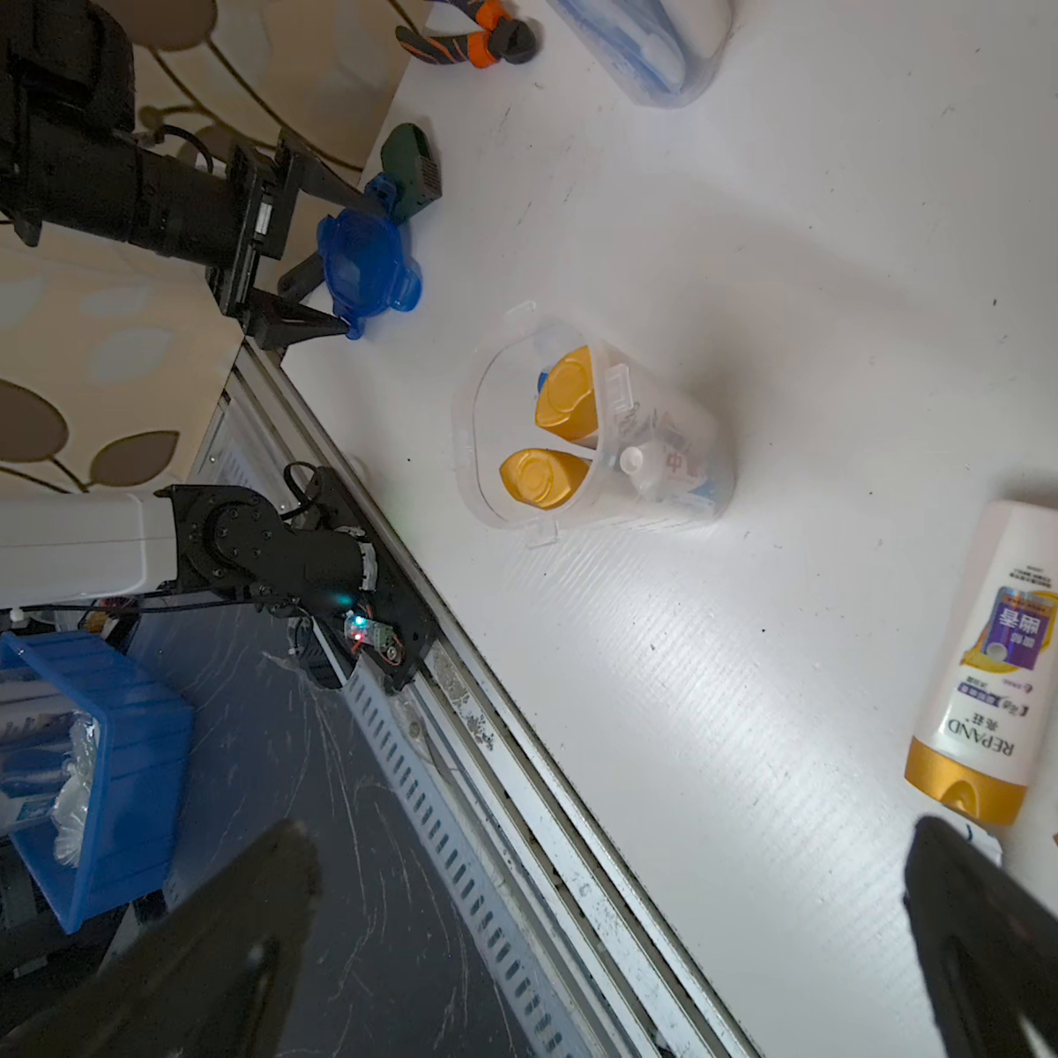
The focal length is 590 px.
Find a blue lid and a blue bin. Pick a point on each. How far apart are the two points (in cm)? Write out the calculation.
Blue lid: pixel (359, 244), depth ~ 46.4 cm
Blue bin: pixel (141, 714), depth ~ 58.0 cm
Gap across the image ~ 46.2 cm
Depth gap = 58.0 - 46.4 = 11.6 cm
Straight-line distance = sqrt(gap across the image**2 + depth gap**2) = sqrt(46.2**2 + 11.6**2) = 47.6 cm
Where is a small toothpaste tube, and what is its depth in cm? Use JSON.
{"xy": [1035, 553], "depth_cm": 22.8}
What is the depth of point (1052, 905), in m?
0.24
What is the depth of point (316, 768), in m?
0.50
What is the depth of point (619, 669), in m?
0.35
